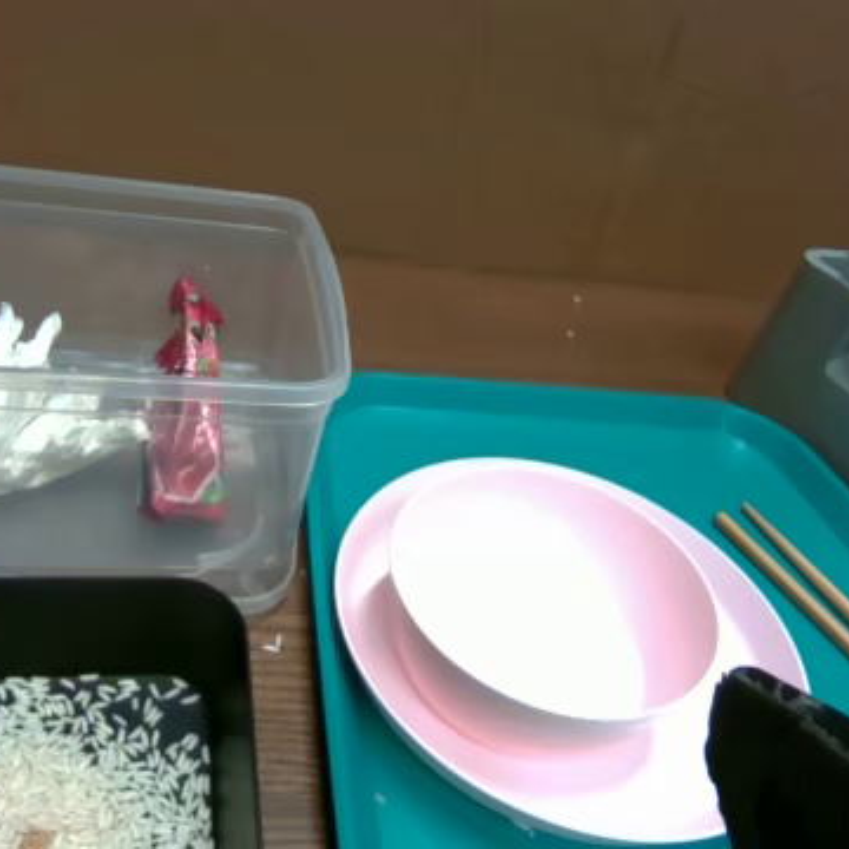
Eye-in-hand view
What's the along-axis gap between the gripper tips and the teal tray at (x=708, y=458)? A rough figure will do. 0.32 metres.
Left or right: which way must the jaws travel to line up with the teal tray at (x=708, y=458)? Right.
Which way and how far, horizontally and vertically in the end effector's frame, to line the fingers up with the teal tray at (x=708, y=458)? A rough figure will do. Right: 0.21 metres and down: 0.14 metres.
